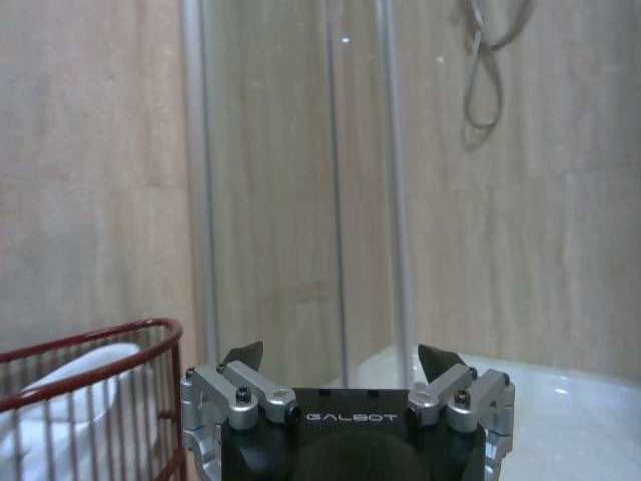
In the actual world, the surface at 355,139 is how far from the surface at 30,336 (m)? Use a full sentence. The segment joining the surface at 355,139 and the surface at 30,336 has a length of 0.99 meters.
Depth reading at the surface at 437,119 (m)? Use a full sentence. The distance between the lens and the surface at 437,119 is 1.23 meters.
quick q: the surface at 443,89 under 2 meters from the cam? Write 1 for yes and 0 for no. 1
